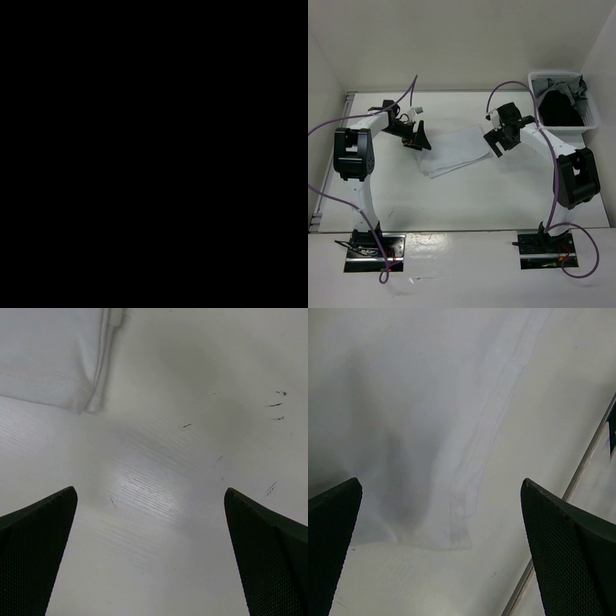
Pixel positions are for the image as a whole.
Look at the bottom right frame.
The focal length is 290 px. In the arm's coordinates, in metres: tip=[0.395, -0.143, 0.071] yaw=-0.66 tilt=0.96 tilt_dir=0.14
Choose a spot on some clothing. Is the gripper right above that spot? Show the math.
Clothing: at (421, 406)
Where the gripper would land: (387, 463)
Error right in the image ≈ 0.027 m
Error up in the image ≈ 0.035 m
Image right, in the arm's axes = (cos(yaw), sin(yaw)) = (cos(-0.66), sin(-0.66)) = (0.790, -0.613)
Image up, in the arm's axes = (-sin(yaw), cos(yaw)) = (0.613, 0.790)
Move = error right × image right + error up × image up = 0.027 × (0.790, -0.613) + 0.035 × (0.613, 0.790) = (0.043, 0.011) m
New position = tip + move = (0.395, -0.143) + (0.043, 0.011) = (0.438, -0.132) m
Distance to move = √(0.043² + 0.011²) = 0.044 m
Lined up (within 0.02 m)? 0.044 ≥ 0.02, so no
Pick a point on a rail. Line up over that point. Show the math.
Rail: at (587, 450)
Where the gripper would land: (387, 463)
Error right in the image ≈ 0.414 m
Error up in the image ≈ -0.067 m (measured in the arm's xy plane; from this camera angle, the point appears above the landing spot)
Image right, in the arm's axes = (cos(yaw), sin(yaw)) = (cos(-0.66), sin(-0.66)) = (0.790, -0.613)
Image up, in the arm's axes = (-sin(yaw), cos(yaw)) = (0.613, 0.790)
Move = error right × image right + error up × image up = 0.414 × (0.790, -0.613) + (-0.067) × (0.613, 0.790) = (0.286, -0.307) m
New position = tip + move = (0.395, -0.143) + (0.286, -0.307) = (0.681, -0.450) m
Distance to move = √(0.286² + (-0.307)²) = 0.420 m
Lined up to begin with (within 0.02 m)? 0.420 ≥ 0.02, so no
